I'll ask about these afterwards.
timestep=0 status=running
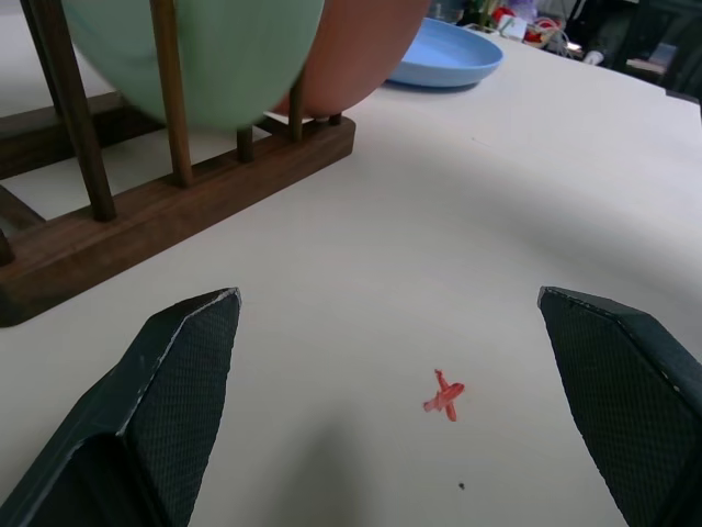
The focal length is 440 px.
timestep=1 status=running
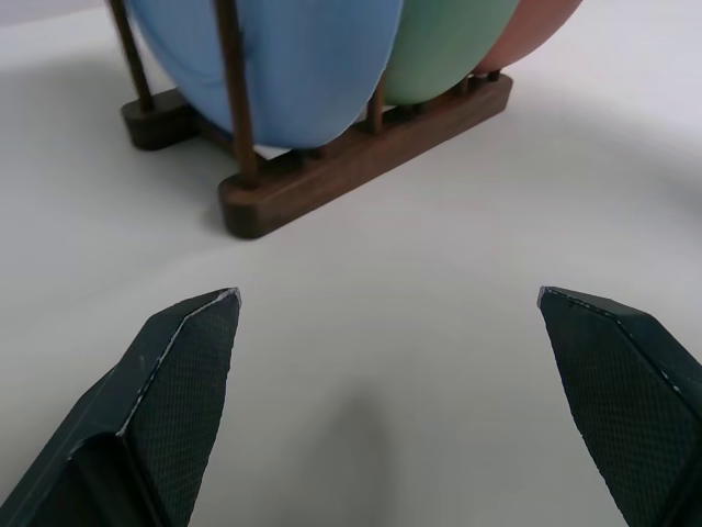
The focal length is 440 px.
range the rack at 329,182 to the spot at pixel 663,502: 18 cm
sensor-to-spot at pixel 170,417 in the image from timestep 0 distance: 7 cm
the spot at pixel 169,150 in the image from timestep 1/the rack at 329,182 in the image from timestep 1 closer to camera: The rack at 329,182 in the image from timestep 1
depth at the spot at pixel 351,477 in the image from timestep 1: 12 cm
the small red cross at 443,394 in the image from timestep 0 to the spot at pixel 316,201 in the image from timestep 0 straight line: 13 cm
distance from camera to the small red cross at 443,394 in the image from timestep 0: 16 cm
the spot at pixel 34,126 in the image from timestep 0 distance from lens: 22 cm
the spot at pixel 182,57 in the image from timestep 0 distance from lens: 17 cm
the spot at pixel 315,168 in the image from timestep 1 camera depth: 21 cm
